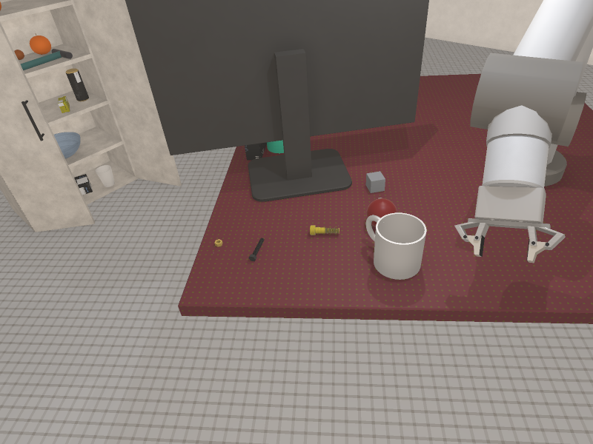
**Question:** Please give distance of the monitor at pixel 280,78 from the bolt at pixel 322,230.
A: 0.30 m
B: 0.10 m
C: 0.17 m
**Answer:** A: 0.30 m

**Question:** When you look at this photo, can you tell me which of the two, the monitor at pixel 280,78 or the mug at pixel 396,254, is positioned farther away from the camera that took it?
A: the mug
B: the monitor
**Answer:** B: the monitor

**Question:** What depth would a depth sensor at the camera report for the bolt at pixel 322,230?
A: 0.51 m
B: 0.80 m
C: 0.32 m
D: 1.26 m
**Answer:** B: 0.80 m

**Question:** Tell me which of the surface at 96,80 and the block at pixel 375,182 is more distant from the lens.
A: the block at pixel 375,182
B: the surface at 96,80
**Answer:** B: the surface at 96,80

